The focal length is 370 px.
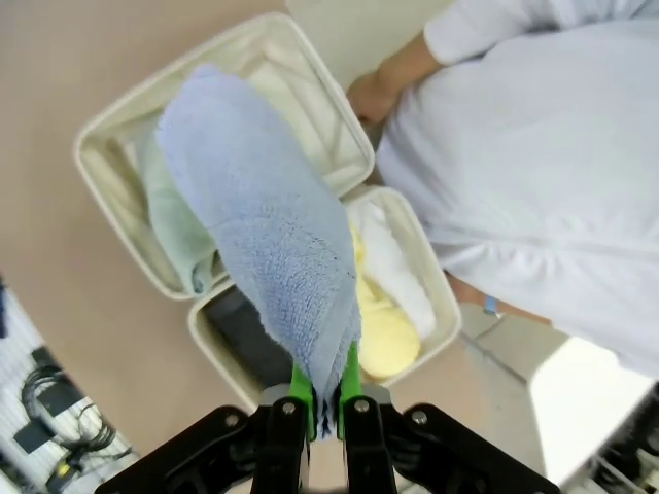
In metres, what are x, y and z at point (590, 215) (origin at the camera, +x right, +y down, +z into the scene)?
(0.229, -0.035, 0.275)

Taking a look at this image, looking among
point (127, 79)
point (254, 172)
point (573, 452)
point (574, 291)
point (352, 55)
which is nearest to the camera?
point (254, 172)

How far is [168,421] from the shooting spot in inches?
21.32

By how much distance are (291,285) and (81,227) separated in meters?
0.474

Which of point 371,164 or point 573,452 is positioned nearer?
point 371,164

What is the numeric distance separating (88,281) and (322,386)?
1.641 ft

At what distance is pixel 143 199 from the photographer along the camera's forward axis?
0.422 meters

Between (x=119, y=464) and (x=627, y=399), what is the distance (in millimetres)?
1481

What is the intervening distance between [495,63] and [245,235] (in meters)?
0.359

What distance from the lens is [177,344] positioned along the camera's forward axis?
52.1 cm

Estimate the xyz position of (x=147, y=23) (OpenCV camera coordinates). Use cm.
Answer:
(-26.0, -33.1, 41.8)

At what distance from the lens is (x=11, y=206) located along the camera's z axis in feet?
1.374

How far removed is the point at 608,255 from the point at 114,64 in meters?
0.635

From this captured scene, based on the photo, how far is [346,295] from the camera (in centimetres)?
13.4

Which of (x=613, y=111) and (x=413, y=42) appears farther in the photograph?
(x=413, y=42)

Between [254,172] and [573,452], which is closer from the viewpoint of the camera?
[254,172]

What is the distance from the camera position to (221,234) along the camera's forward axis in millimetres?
153

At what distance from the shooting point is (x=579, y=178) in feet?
0.894

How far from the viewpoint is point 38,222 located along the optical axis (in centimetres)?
43.6

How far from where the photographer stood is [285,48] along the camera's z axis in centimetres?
41.1

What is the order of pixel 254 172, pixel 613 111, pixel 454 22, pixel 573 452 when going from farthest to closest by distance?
pixel 573 452, pixel 454 22, pixel 613 111, pixel 254 172

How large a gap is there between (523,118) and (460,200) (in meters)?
0.135

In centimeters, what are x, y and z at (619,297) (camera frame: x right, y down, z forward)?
(28.1, 4.2, 28.7)
